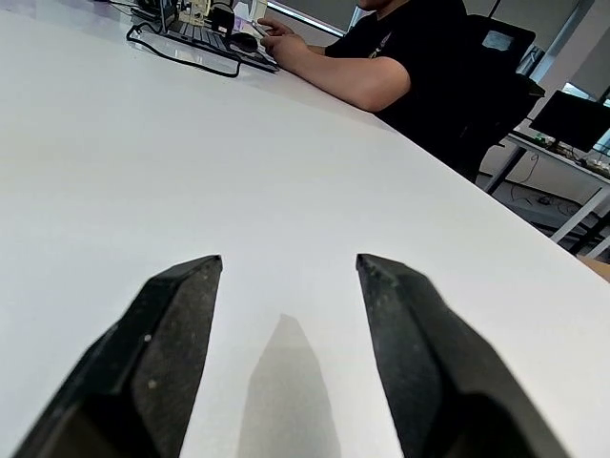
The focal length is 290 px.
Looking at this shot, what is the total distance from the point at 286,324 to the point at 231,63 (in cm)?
63.6

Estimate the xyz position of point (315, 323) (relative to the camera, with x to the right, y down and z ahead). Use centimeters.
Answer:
(0.9, 3.9, 14.4)

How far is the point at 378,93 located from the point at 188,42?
0.430 meters

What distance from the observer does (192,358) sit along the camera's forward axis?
0.076m

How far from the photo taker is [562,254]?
0.336 meters

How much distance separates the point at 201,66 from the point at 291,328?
0.518 m

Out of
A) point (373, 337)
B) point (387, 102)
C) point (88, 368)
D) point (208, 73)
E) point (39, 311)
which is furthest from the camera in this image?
point (387, 102)

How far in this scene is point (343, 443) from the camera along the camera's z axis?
10.5 cm

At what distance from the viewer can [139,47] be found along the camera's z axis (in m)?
0.468

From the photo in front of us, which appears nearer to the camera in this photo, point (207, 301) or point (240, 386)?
point (207, 301)

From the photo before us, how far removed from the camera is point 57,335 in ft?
0.346

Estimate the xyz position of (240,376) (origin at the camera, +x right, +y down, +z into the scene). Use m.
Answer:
(-0.022, 0.051, 0.113)

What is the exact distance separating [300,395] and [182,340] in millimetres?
64

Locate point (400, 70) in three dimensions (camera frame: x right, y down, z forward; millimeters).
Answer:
(244, -413, 682)

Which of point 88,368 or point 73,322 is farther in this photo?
point 73,322

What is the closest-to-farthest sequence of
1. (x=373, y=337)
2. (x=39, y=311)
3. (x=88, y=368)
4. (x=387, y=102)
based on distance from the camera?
(x=88, y=368) < (x=373, y=337) < (x=39, y=311) < (x=387, y=102)

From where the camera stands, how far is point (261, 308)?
14.1 cm

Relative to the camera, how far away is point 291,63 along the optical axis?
29.46 inches

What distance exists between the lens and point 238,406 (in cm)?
10.4

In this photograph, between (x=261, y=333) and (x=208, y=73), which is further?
(x=208, y=73)

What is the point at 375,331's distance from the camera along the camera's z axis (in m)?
0.085

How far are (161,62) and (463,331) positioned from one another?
532 mm

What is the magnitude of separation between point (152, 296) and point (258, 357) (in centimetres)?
6.7
